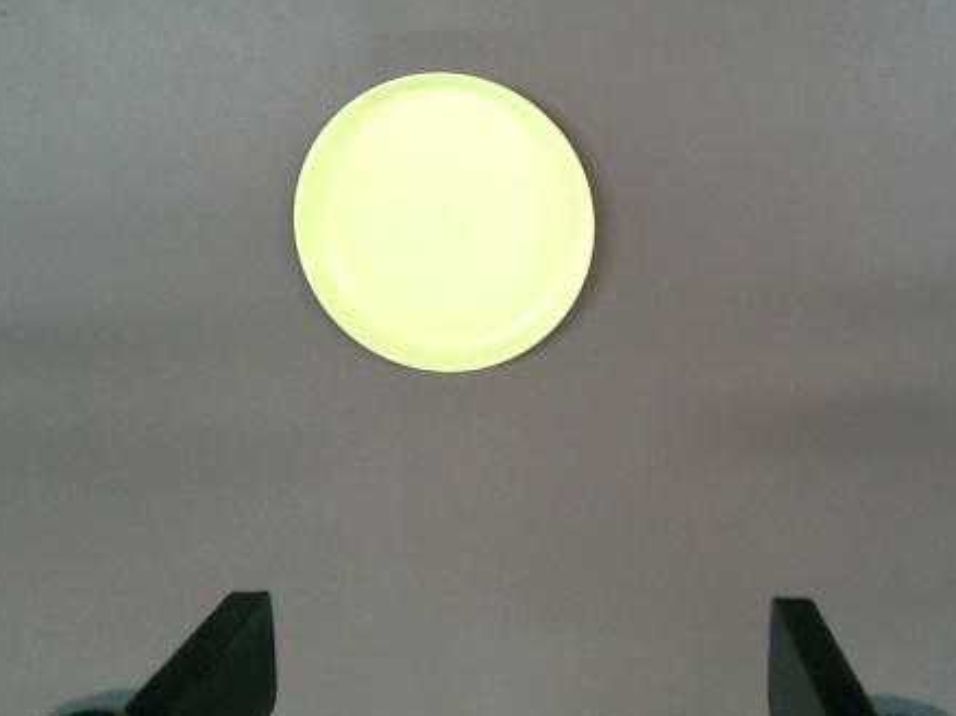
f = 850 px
**Question:** how far r the fingers from the yellow plate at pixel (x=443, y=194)
Give it in m.
**Answer:** 0.39

